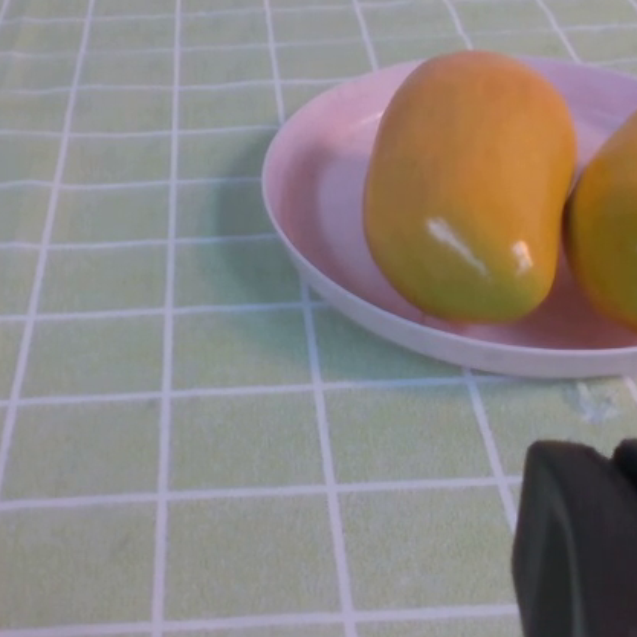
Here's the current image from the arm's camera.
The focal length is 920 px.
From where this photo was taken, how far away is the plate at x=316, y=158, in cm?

I'd estimate 37.7cm.

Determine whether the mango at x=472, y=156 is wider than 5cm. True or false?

true

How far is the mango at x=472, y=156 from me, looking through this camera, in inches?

11.0in, roughly.

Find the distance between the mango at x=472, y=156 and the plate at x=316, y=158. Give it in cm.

I get 10.5cm.

